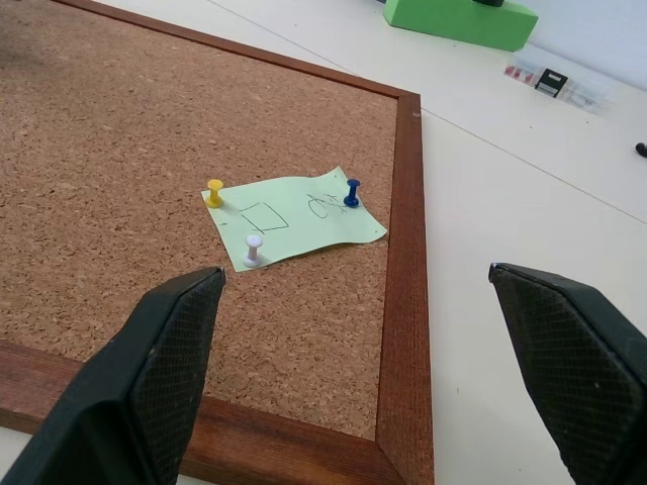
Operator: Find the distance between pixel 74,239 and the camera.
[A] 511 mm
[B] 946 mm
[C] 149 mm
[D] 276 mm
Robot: C
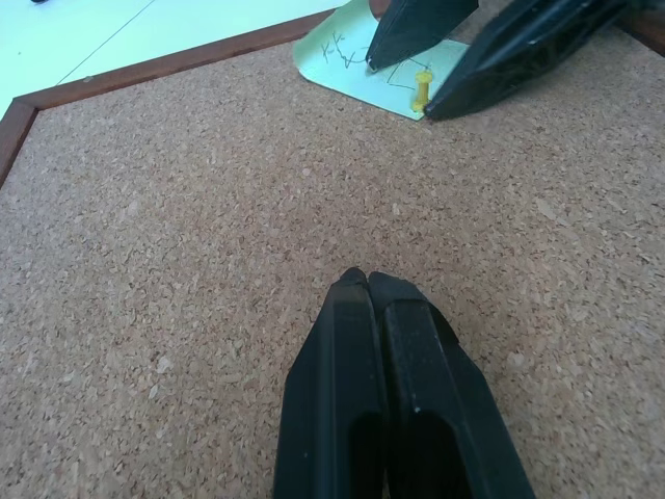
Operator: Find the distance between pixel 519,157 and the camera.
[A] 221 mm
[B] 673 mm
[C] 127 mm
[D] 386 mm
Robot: C
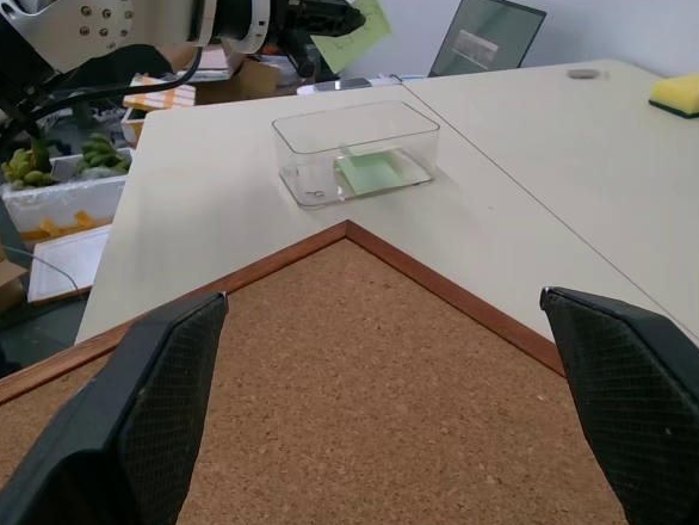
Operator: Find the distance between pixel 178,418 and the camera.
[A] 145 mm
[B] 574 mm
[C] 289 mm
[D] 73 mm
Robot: D
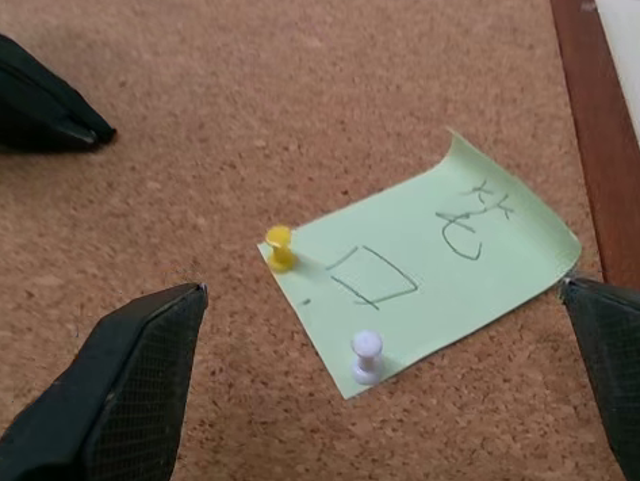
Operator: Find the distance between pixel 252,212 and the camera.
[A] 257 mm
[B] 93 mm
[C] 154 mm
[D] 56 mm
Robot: C
